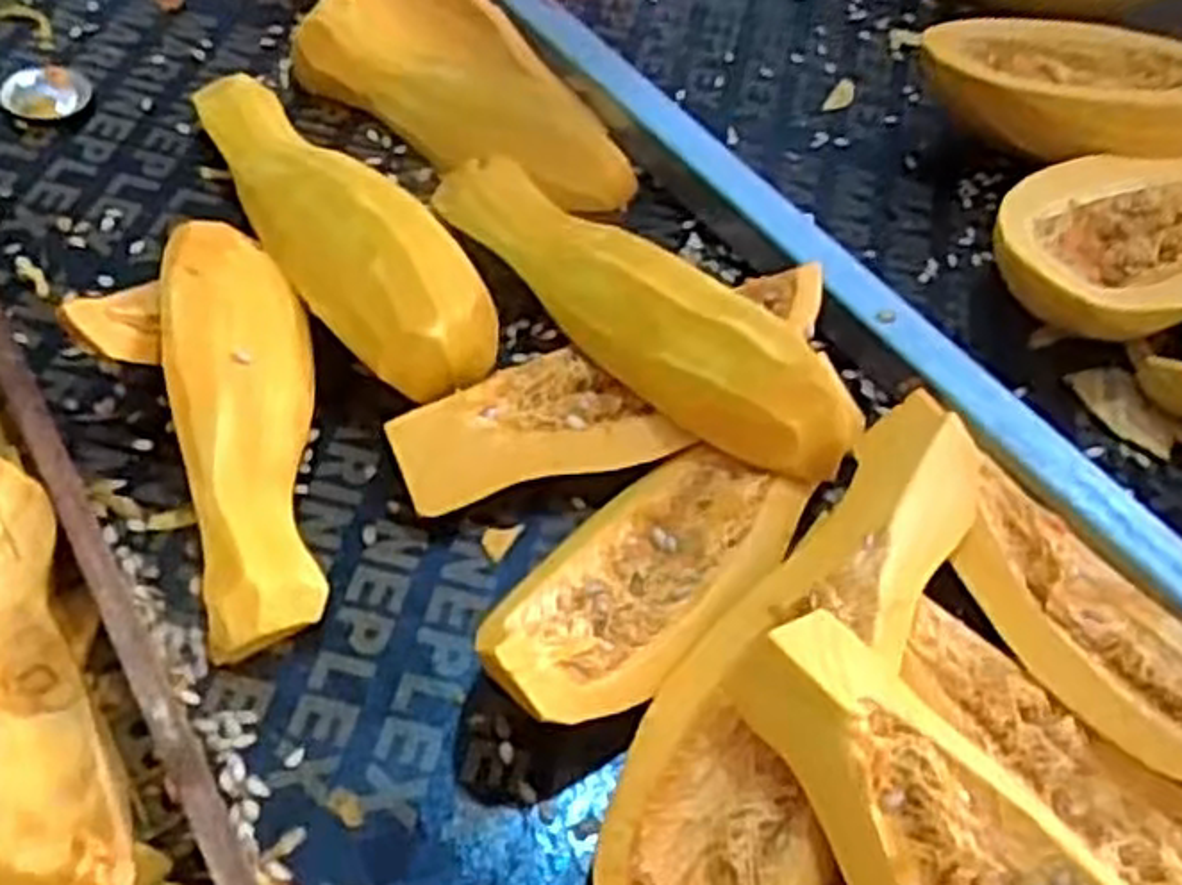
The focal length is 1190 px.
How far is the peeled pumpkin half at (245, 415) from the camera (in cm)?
69.8
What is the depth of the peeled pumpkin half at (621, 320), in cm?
77.1
